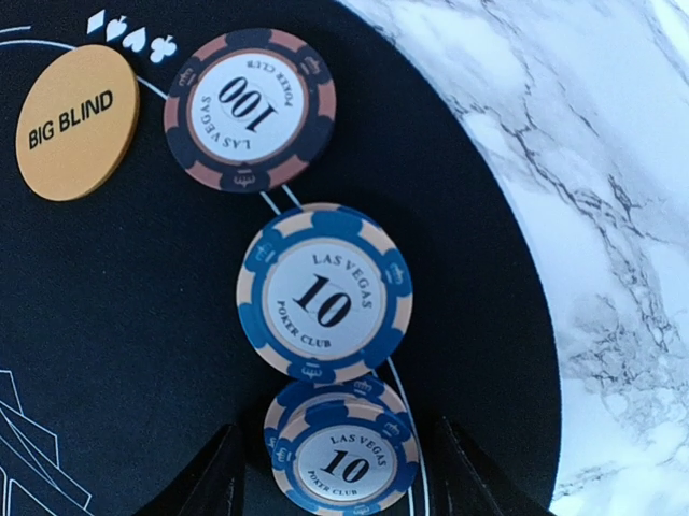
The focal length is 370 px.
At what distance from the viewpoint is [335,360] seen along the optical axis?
0.083 m

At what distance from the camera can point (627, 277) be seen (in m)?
0.095

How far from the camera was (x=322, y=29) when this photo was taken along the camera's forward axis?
0.088 meters

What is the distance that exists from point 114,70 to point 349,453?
121 mm

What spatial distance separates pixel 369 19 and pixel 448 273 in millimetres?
74

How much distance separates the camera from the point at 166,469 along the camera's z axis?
95 millimetres

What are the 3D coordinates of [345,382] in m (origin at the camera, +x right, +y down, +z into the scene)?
(0.002, 0.031, 0.087)

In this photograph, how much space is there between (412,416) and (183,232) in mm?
78

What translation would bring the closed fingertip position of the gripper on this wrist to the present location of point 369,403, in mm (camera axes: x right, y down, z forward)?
(7, -17, -12)

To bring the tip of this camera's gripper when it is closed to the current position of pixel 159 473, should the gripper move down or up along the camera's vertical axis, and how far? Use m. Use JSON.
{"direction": "down", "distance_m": 0.017}

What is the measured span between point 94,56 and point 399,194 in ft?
0.326

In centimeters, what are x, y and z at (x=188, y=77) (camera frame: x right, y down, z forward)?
(-3.4, -4.1, 7.5)

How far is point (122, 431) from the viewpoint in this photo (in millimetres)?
94

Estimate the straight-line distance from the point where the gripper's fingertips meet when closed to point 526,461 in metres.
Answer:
0.062

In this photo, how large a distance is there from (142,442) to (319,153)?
0.324 ft

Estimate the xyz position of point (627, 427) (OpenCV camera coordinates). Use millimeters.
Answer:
(109, 64, 98)

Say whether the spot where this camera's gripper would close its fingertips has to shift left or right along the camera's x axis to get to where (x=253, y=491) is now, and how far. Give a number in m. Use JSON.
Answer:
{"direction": "left", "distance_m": 0.026}

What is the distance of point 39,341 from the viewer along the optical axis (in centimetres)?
9.2

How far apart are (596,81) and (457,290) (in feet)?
0.280

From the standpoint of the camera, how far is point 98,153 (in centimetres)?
8.6

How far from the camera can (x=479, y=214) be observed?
91 mm

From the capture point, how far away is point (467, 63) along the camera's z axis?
9.1 cm
